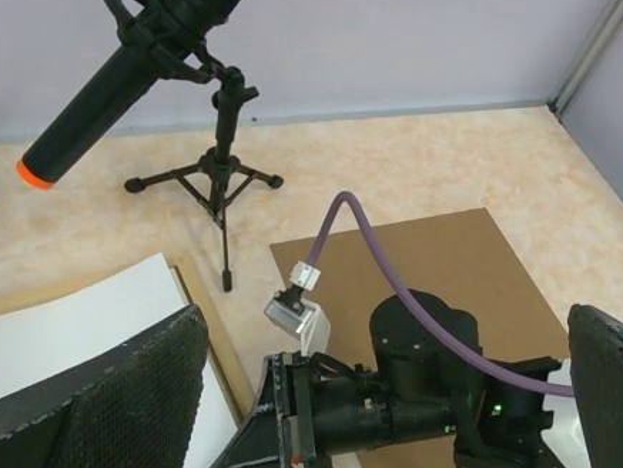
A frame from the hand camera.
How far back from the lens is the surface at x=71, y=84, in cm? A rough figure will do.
Maybe 71 centimetres.
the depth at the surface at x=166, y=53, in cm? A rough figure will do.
Roughly 48 centimetres from the viewpoint.
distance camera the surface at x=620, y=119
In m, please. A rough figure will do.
Around 0.94 metres.
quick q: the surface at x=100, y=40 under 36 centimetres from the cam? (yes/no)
No
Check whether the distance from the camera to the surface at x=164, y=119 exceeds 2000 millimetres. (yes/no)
No
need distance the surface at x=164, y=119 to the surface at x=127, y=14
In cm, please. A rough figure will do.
Straight line: 32 centimetres.
